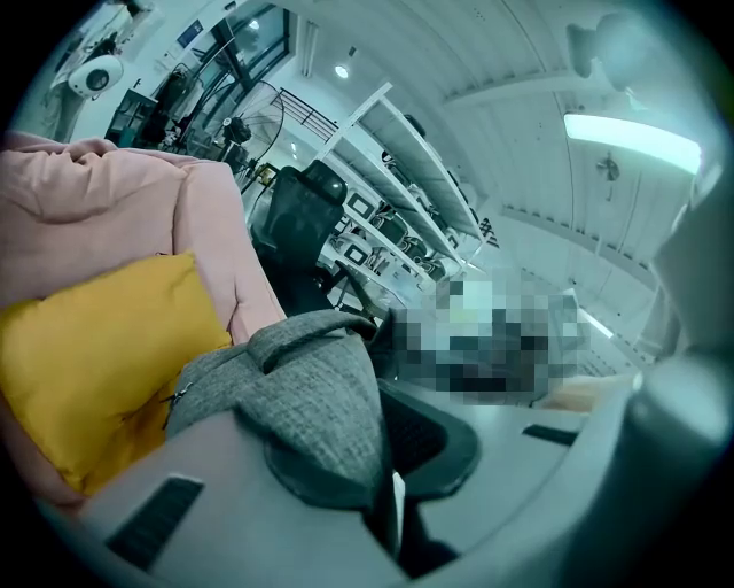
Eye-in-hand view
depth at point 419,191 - 1.60 m
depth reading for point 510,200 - 2.08 m
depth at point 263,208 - 2.84 m
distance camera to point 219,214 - 0.28 m
